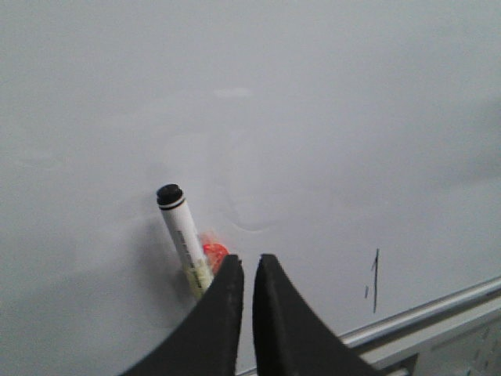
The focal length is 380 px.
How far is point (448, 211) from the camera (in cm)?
35.7
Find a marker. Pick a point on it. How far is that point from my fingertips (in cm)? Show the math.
Where the fingertips would meet: pixel (249, 282), depth ≈ 11.6 cm
Marker: pixel (171, 200), depth ≈ 21.5 cm
Ahead = object depth − fingertip depth = 21.5 − 11.6 = 9.9 cm
Right of the fingertips ≈ -4.4 cm
Down from the fingertips ≈ -1.8 cm
Distance = √(ahead² + right² + down²) = √(9.9² + (-4.4)² + (-1.8)²) = 11.0 cm
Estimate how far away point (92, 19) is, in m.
0.179
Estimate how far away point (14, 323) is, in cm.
21.8
